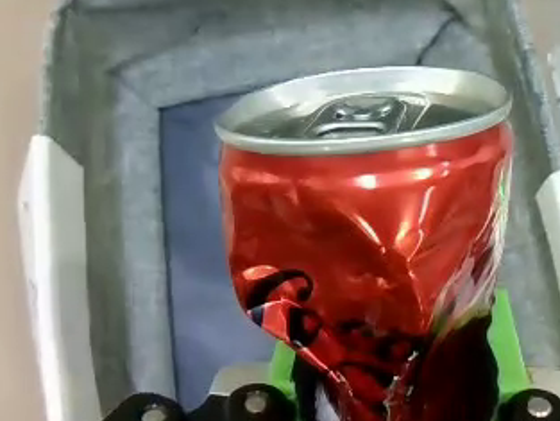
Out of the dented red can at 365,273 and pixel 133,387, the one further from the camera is pixel 133,387.
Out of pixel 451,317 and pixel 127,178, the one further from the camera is pixel 127,178.
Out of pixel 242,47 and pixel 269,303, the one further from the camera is pixel 242,47.
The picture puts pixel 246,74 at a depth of 37 cm.
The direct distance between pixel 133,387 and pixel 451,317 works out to 25 cm.
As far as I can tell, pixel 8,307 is 37 cm from the camera.
